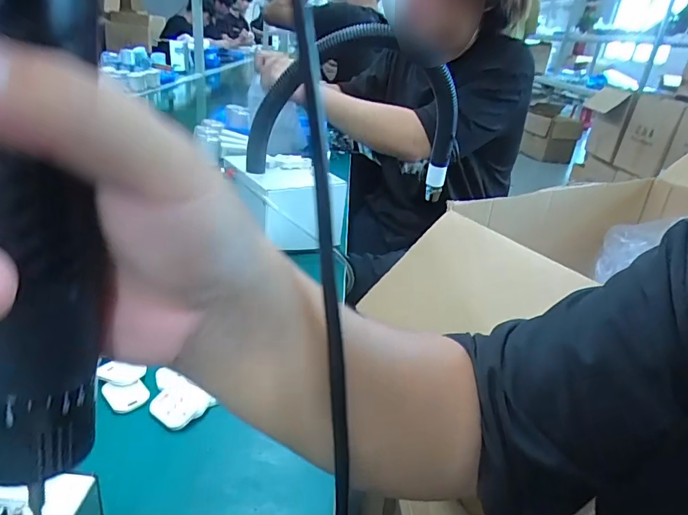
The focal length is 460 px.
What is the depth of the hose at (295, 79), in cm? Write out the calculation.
Endpoints: (251, 121), (456, 120)
Real size ~ 28.8 cm
Size in the image = sqrt((456 - 251)**2 + (121 - 120)**2) = 205 px
Depth = focal length * real size / size in the image = 460 * 28.8 / 205 = 64.6 cm
